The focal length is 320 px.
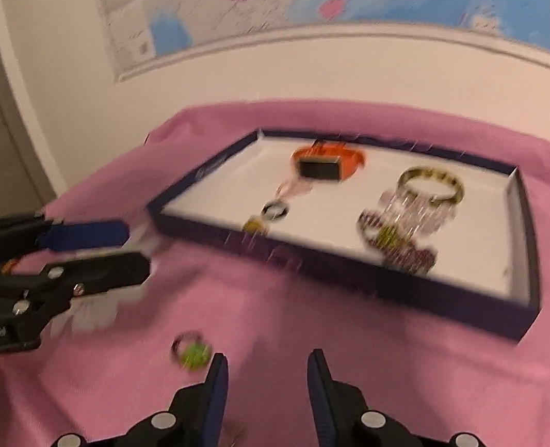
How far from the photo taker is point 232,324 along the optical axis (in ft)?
0.592

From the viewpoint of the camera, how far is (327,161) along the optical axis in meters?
0.289

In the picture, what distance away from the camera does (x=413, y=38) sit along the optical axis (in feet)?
1.011

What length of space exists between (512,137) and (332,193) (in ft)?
0.785

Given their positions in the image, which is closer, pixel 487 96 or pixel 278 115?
pixel 487 96

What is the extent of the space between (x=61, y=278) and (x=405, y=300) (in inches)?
6.93

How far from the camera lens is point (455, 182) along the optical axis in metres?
0.263

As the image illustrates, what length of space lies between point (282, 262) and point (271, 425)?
104 mm

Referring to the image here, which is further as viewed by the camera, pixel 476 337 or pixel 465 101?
pixel 465 101

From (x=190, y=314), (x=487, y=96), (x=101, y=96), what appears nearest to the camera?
(x=190, y=314)

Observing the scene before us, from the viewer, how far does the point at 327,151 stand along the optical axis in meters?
0.336

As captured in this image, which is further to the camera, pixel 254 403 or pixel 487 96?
pixel 487 96

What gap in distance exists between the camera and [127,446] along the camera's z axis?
0.052 m

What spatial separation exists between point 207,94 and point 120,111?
305 mm

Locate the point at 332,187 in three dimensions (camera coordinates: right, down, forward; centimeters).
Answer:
(5.3, -3.5, 29.2)

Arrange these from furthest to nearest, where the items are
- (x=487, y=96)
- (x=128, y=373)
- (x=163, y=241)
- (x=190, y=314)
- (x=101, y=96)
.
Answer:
(x=101, y=96) > (x=487, y=96) > (x=163, y=241) > (x=190, y=314) > (x=128, y=373)

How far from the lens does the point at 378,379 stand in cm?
13.6

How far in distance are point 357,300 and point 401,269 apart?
0.121 feet

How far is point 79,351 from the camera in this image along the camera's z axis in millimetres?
177

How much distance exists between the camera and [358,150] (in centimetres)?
31.5

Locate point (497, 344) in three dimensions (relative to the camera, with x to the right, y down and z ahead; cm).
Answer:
(12.5, 6.0, 13.5)

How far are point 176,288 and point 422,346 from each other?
6.54 inches

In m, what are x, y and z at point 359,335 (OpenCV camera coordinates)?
(0.047, 0.059, 0.160)
